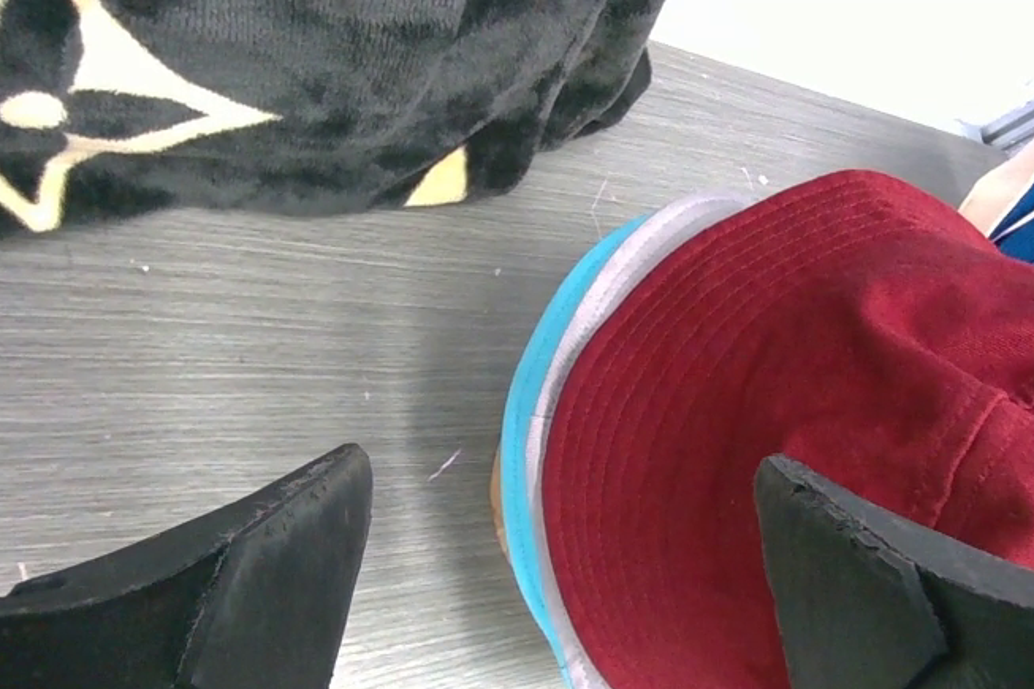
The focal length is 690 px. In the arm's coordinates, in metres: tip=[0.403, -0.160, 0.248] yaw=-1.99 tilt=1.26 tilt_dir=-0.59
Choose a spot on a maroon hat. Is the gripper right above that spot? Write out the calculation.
Maroon hat: pixel (987, 387)
Where the gripper would land: (350, 559)
Error right in the picture ~ 0.085 m
Error up in the picture ~ 0.017 m
Picture right, in the arm's axes = (cos(yaw), sin(yaw)) = (cos(-1.99), sin(-1.99)) = (-0.407, -0.913)
Picture up, in the arm's axes = (-sin(yaw), cos(yaw)) = (0.913, -0.407)
Move = error right * picture right + error up * picture up = 0.085 * (-0.407, -0.913) + 0.017 * (0.913, -0.407) = (-0.019, -0.085) m
New position = tip + move = (0.403, -0.160) + (-0.019, -0.085) = (0.384, -0.245) m
Distance to move = sqrt((-0.019)**2 + (-0.085)**2) = 0.087 m
Lined up (within 0.02 m)? 0.087 >= 0.02, so no
